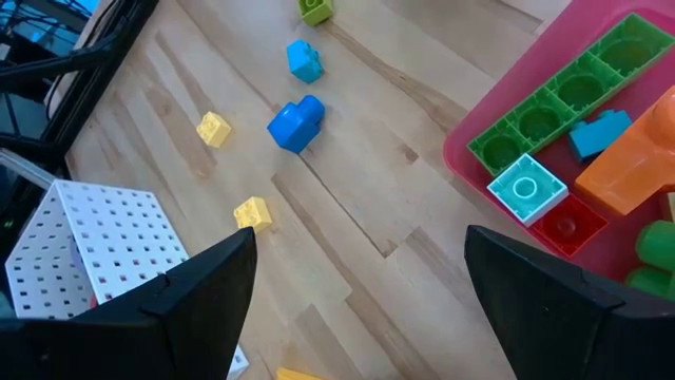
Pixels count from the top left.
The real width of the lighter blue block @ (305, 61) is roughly four centimetres.
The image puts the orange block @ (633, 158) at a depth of eighteen centimetres.
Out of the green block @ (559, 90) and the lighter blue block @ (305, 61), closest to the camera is the green block.
